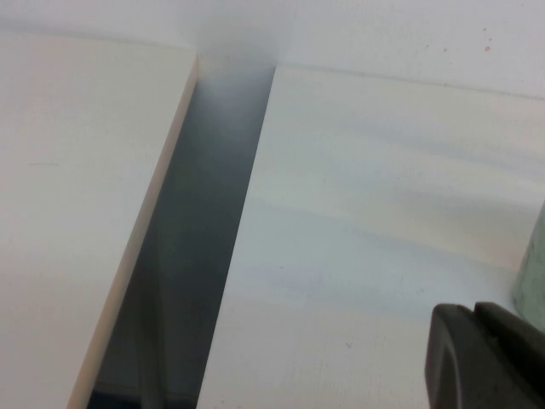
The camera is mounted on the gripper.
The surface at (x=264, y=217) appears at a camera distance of 39.8 cm.
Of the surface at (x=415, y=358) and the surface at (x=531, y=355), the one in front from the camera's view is the surface at (x=531, y=355).
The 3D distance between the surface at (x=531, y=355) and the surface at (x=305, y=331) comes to 23.8 cm.
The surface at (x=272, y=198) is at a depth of 41.7 cm.
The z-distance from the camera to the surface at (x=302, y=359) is 30.4 cm.
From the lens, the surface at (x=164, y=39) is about 61.8 cm away.
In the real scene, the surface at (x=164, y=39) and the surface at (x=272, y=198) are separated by 30.8 cm, point to point.
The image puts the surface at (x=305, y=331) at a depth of 31.9 cm.
